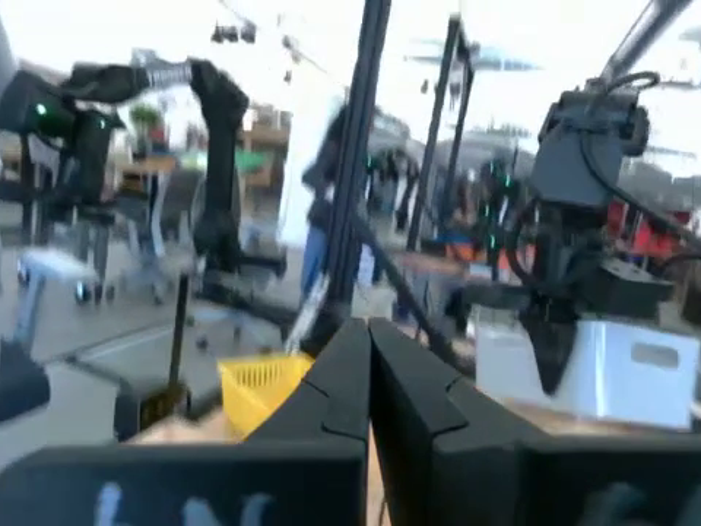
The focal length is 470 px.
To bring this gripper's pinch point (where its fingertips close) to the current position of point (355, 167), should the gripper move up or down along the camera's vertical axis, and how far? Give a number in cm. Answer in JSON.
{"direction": "up", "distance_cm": 18.6}

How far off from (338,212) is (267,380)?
373mm

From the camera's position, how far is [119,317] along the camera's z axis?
3094mm

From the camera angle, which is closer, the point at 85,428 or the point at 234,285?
the point at 234,285

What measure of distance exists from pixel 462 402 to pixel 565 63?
4184 millimetres

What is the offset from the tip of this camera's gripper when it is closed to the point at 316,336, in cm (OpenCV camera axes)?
(-5.9, 9.5, 62.0)

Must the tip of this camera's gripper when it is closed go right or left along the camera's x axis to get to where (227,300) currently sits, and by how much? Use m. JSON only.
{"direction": "left", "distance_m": 0.258}

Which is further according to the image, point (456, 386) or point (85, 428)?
point (85, 428)

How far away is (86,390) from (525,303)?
2262 millimetres

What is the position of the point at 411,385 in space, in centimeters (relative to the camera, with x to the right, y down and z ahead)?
(0.9, 1.9, 7.6)

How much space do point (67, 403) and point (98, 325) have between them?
1.004 metres

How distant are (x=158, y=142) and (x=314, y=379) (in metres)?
4.151

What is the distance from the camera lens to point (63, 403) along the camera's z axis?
1.984 metres

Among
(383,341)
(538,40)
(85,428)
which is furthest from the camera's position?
(538,40)

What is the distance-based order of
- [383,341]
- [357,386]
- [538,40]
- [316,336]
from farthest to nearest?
[538,40] > [316,336] > [383,341] > [357,386]

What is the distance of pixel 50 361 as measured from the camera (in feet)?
7.611

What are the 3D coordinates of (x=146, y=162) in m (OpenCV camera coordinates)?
(-1.567, -0.768, 3.564)

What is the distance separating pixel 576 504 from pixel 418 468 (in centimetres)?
3.9

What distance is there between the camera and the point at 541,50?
361.7cm

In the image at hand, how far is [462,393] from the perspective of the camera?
7.0 cm

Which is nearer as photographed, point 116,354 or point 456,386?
point 456,386

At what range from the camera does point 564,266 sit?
0.405 metres

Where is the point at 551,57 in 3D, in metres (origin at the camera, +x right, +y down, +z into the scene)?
(1.507, -1.545, 3.623)

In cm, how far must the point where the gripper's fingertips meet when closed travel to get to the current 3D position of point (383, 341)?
1.8

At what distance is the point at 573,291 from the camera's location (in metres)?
0.406

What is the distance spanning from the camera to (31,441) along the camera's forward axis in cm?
169.2

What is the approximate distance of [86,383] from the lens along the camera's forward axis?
2.186m
